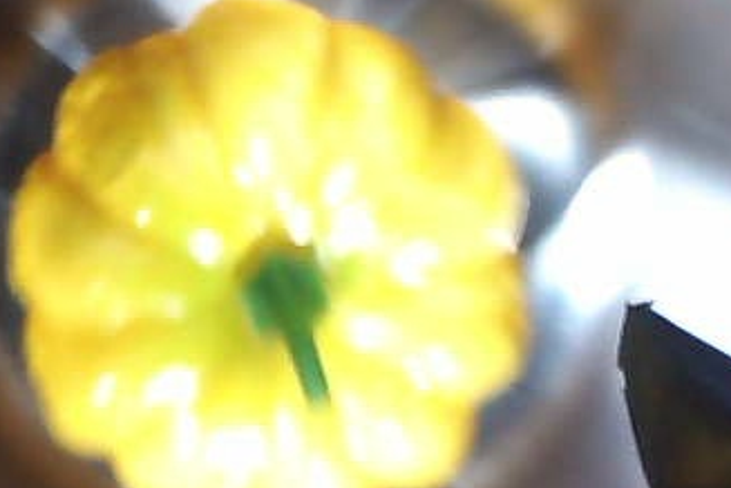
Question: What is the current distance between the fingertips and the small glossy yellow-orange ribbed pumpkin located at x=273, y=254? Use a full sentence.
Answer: From the fingertips, the distance to the small glossy yellow-orange ribbed pumpkin located at x=273, y=254 comes to 16 millimetres.

